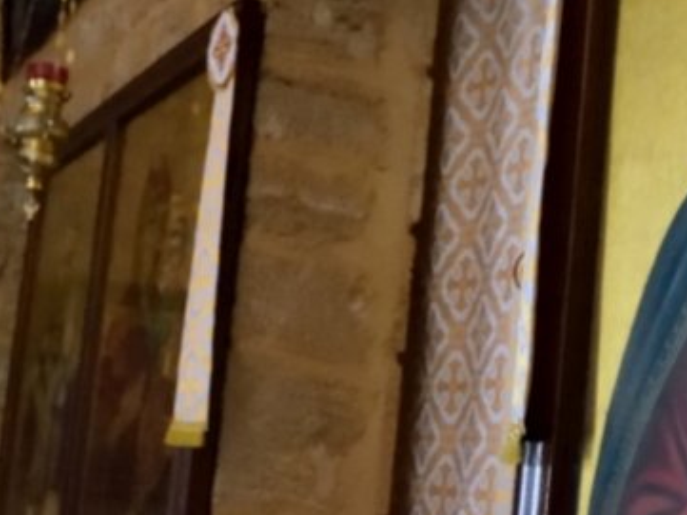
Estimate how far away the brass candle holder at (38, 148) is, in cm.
299.4
